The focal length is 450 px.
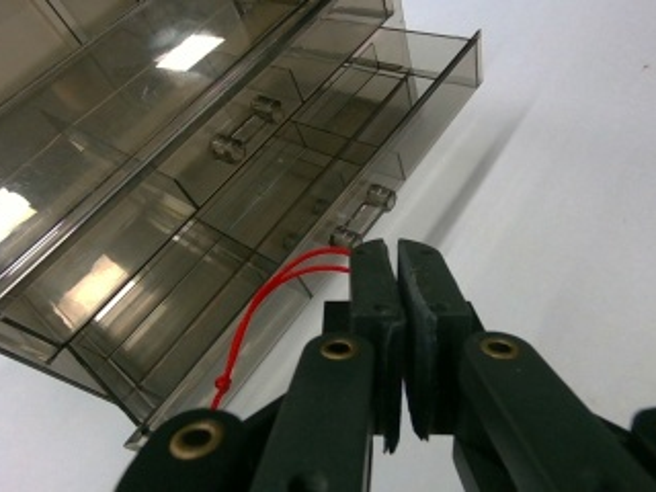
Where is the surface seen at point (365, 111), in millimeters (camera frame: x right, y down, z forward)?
(22, -77, 254)

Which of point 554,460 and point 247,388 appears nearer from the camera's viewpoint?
point 554,460

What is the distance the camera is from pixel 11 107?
24.3 cm

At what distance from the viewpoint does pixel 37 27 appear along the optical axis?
136.0 cm

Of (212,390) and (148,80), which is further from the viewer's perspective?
(148,80)

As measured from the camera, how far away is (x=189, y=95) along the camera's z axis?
25.6cm

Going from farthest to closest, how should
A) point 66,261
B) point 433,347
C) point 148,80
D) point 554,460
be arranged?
point 148,80 > point 66,261 > point 433,347 > point 554,460

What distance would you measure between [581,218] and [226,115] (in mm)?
175

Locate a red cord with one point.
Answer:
(259, 296)

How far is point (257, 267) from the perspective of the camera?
0.719 feet

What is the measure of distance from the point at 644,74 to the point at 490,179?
4.74 inches

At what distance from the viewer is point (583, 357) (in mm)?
178

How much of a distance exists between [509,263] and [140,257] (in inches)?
6.54

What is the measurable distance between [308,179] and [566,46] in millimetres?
208

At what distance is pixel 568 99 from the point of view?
0.263m

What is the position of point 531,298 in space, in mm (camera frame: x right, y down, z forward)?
(94, 24, 199)

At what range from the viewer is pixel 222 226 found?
0.221 meters

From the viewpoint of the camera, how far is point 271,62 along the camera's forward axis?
19.2 cm
